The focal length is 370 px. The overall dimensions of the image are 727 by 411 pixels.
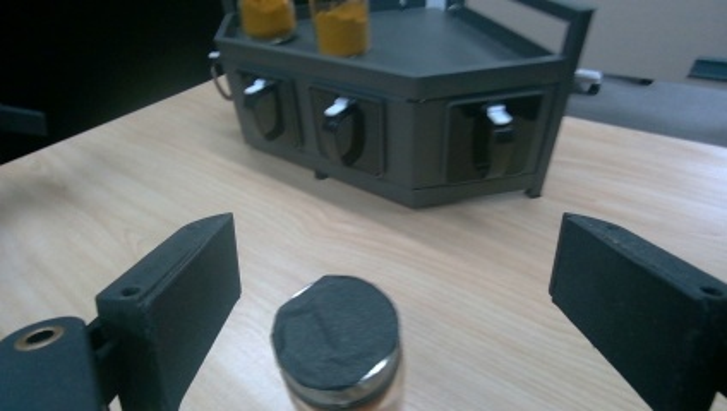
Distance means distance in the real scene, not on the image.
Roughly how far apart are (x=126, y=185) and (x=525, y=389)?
45.9 cm

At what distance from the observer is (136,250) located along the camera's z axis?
0.348m

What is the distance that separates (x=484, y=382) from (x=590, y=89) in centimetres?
233.4

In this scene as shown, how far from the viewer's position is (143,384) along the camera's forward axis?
6.4 cm

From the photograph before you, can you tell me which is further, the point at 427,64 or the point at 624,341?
the point at 427,64

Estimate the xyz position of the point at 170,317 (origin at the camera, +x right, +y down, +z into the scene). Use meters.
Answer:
(-0.035, 0.020, 0.067)

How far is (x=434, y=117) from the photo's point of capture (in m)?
0.308

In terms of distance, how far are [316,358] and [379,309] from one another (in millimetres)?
31

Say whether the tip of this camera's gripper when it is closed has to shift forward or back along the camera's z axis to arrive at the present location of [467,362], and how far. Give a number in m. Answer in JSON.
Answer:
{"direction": "forward", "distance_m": 0.121}

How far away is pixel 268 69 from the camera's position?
1.284ft

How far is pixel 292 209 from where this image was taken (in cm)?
37.9

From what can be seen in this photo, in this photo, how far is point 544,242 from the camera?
31.0 cm

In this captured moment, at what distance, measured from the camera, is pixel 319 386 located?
0.129 meters

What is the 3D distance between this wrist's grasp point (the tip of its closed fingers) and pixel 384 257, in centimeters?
20.6

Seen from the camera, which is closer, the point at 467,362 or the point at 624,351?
the point at 624,351

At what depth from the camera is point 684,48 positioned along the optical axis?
1185 millimetres

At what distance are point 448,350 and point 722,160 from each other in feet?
1.226

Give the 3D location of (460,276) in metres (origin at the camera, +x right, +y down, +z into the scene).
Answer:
(0.076, 0.055, 0.290)

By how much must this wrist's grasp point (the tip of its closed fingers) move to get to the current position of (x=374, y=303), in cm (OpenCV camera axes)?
(-0.4, 3.4, 4.1)

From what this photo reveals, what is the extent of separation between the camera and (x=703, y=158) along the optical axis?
1.269 feet

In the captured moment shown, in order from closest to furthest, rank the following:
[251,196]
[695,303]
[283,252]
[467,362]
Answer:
[695,303]
[467,362]
[283,252]
[251,196]

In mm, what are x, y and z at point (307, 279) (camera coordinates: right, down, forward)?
(-45, 60, 302)

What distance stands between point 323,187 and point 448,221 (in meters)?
0.141

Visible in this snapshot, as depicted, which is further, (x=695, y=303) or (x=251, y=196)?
(x=251, y=196)

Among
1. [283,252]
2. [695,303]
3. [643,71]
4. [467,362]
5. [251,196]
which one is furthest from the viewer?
[643,71]

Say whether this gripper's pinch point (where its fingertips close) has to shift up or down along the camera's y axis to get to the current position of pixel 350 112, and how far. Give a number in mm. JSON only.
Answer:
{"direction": "up", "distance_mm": 90}

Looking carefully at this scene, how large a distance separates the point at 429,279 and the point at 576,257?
206 millimetres
